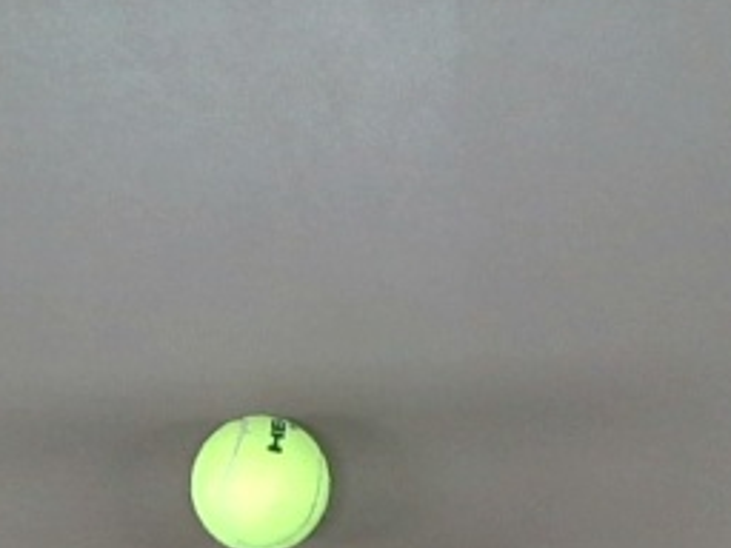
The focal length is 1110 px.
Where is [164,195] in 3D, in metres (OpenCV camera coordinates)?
(-0.098, -0.037, 0.543)

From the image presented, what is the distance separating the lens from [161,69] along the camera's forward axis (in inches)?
21.20

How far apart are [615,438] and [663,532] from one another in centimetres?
5.7

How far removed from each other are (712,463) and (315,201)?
0.792ft

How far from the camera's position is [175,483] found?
21.81 inches

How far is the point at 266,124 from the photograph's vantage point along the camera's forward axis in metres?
0.543

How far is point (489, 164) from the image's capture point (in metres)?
0.549

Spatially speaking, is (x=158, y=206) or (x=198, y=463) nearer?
(x=198, y=463)

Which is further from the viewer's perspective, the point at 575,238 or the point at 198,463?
the point at 575,238

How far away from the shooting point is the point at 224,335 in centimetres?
54.9

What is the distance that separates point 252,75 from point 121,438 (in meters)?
0.189

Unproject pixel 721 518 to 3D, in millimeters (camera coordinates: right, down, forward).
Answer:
(184, 126, 566)

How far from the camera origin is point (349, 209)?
1.797ft

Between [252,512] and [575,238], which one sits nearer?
[252,512]

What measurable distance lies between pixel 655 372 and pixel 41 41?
1.111 feet

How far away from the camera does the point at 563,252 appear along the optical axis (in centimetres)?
55.3

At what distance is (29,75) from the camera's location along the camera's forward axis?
53.6 centimetres

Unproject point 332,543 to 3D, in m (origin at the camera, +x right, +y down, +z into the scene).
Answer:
(-0.017, 0.139, 0.559)

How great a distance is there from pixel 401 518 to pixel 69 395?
0.588ft

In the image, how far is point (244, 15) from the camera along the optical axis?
53.9 cm

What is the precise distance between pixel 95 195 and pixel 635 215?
0.262 metres
